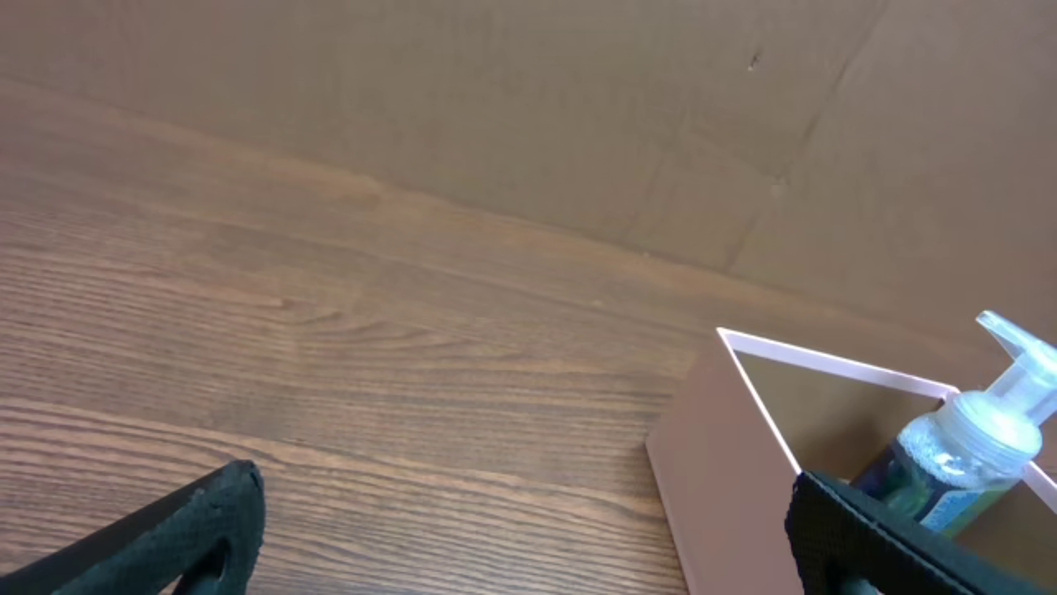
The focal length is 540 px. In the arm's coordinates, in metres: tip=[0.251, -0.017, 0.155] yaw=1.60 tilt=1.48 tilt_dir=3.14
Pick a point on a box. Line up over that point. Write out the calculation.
Box: pixel (795, 389)
Spot straight below the gripper: below the picture
Gap right in the picture ≈ 0.223 m
Gap up in the picture ≈ 0.212 m
Picture right, in the arm's axes = (cos(yaw), sin(yaw)) = (cos(1.60), sin(1.60)) = (-0.029, 1.000)
Picture up, in the arm's axes = (-sin(yaw), cos(yaw)) = (-1.000, -0.029)
Move = gap right * picture right + gap up * picture up = 0.223 * (-0.029, 1.000) + 0.212 * (-1.000, -0.029) = (-0.218, 0.217) m
Target = tip + move = (0.251, -0.017) + (-0.218, 0.217) = (0.033, 0.200) m
Length of the move = sqrt((-0.218)^2 + 0.217^2) = 0.308 m
Lined up already (within 0.02 m)? 0.308 >= 0.02, so no
